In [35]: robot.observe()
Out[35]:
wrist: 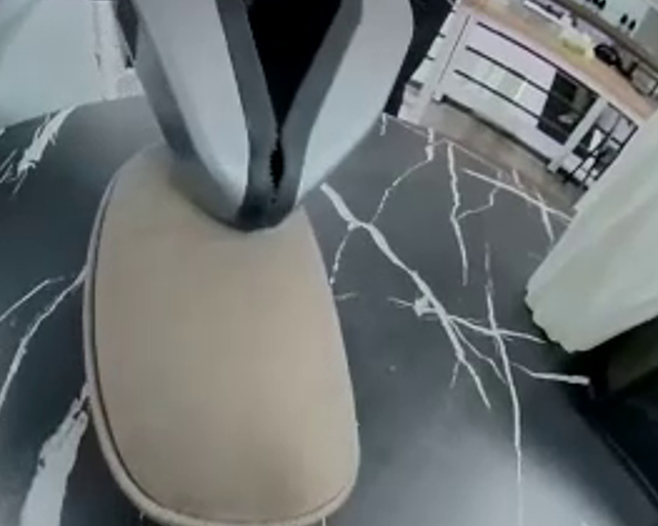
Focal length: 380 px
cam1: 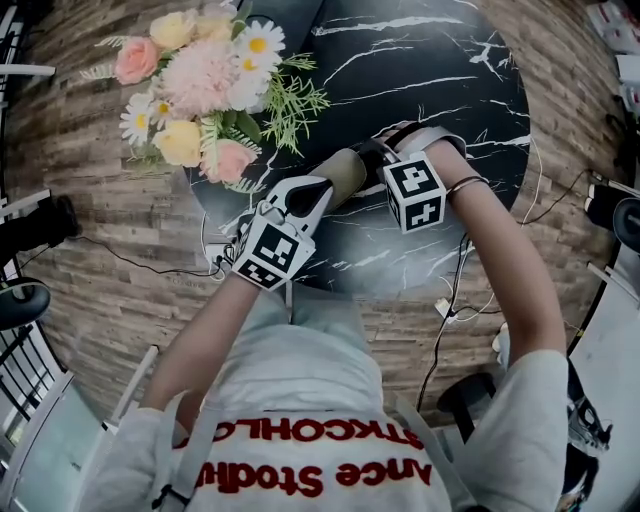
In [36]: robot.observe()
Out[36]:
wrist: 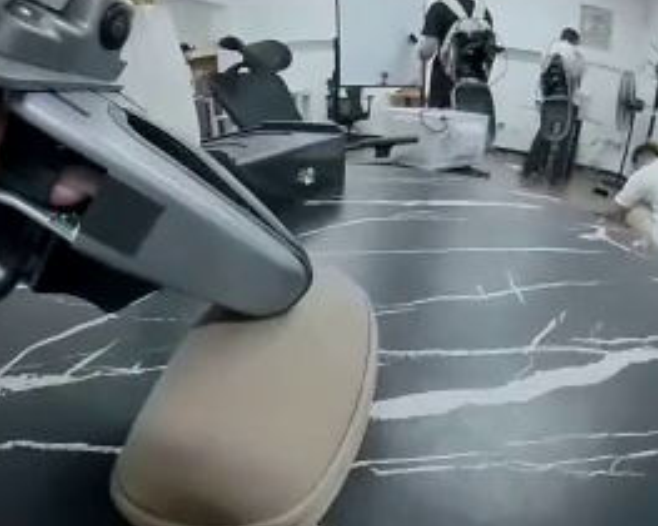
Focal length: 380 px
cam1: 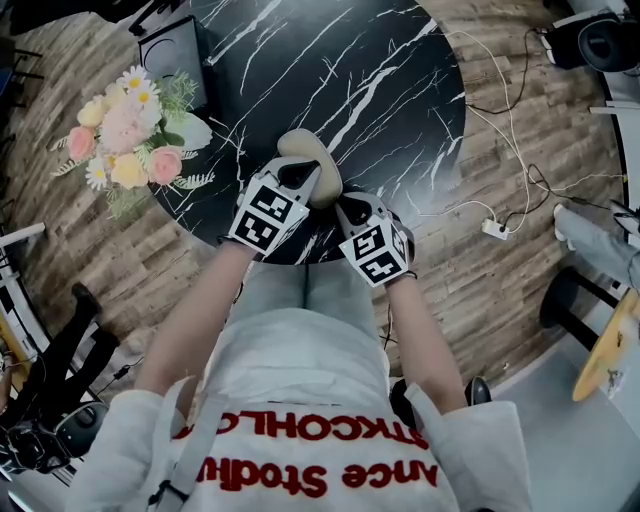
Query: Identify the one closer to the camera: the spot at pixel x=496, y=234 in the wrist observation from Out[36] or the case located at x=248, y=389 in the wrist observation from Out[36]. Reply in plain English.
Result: It looks like the case located at x=248, y=389 in the wrist observation from Out[36] is nearer.
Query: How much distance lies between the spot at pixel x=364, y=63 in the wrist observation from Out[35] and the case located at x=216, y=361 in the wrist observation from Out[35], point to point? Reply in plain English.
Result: Roughly 9.2 centimeters.
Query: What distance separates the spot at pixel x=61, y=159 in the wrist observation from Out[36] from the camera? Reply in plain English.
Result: 8.8 centimeters.
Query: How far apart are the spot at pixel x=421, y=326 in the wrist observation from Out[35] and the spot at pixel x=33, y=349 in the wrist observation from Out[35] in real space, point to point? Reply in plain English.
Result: Somewhere around 17.6 centimeters.
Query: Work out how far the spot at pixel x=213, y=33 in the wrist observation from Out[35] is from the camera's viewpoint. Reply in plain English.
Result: About 8.9 centimeters from the camera.
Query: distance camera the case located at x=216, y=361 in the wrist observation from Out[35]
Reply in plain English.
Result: Depth: 8.5 centimeters.
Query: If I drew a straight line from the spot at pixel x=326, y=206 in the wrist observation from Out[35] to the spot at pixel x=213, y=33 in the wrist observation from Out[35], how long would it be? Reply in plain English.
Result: Somewhere around 14.3 centimeters.
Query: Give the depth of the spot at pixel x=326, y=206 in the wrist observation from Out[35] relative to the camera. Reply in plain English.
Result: Maybe 22.8 centimeters.
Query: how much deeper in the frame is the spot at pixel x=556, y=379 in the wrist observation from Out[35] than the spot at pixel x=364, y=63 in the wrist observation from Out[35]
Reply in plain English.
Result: The gap is 8.7 centimeters.
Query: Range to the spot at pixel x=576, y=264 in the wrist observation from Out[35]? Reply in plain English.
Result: It's roughly 19.4 centimeters from the lens.
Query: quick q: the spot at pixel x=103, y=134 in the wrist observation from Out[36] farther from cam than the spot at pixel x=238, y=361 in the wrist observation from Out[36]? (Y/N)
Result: N.
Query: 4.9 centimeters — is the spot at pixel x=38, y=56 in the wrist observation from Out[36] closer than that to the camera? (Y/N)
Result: N.
